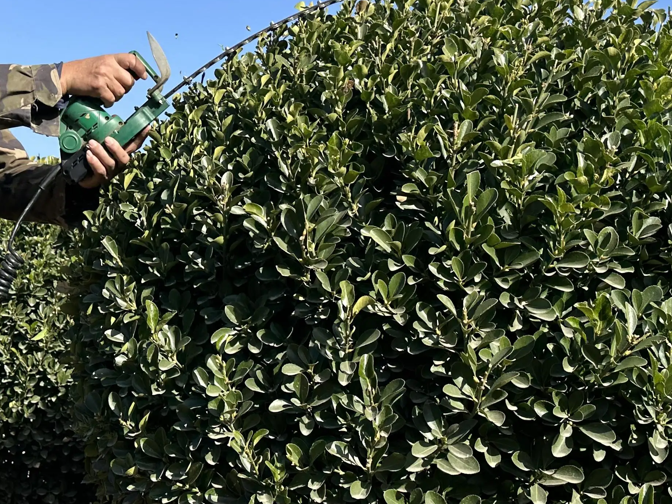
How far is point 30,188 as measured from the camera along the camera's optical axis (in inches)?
160

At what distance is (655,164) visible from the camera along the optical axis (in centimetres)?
301

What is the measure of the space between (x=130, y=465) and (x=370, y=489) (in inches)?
30.8

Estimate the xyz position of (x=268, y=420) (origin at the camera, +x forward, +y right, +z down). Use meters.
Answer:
(2.97, -0.19, 0.48)

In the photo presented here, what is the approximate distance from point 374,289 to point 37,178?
177 cm

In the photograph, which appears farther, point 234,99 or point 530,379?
point 234,99

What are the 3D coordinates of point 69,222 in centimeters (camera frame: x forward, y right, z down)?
(400, -104, -11)

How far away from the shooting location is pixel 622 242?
2915 millimetres

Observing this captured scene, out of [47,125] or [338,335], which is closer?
[338,335]

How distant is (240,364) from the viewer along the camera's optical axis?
2.94 meters

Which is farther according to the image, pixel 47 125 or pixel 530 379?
pixel 47 125

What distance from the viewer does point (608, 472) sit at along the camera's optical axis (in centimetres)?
279

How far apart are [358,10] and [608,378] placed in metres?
1.50

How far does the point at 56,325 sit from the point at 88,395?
2964mm

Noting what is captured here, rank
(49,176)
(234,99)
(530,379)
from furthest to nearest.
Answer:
1. (49,176)
2. (234,99)
3. (530,379)

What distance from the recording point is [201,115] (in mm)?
3349

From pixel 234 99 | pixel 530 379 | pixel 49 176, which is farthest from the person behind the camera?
pixel 49 176

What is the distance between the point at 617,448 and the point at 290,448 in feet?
2.76

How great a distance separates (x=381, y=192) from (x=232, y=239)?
47 cm

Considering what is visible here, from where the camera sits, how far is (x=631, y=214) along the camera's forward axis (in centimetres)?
294

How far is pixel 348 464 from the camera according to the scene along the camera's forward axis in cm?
283

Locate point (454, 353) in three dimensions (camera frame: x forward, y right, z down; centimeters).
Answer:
(280, 31, 27)

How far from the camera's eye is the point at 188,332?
10.2ft
